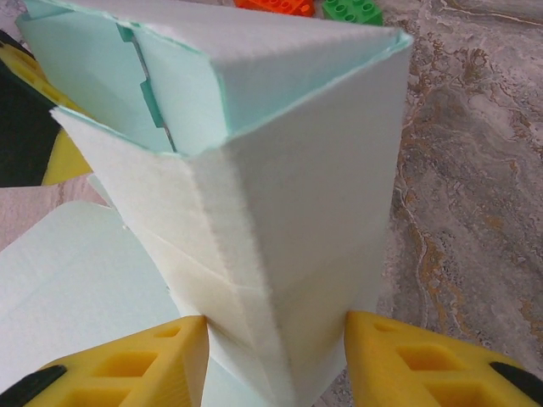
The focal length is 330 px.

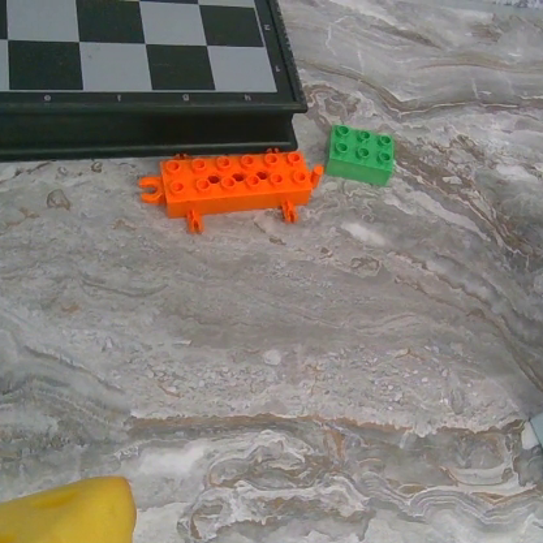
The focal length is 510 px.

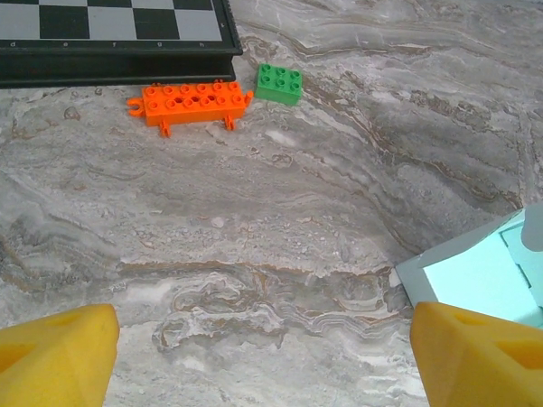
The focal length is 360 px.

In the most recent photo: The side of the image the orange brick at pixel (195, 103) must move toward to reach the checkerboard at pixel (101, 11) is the left.
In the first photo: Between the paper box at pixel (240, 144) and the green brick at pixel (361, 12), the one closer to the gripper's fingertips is the paper box.
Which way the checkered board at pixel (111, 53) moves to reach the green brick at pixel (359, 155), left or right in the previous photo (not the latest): right.
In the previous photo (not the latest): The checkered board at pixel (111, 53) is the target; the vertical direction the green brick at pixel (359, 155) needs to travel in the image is up.
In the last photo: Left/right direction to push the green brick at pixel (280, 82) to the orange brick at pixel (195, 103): left.
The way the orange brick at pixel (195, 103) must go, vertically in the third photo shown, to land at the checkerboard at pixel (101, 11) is up.
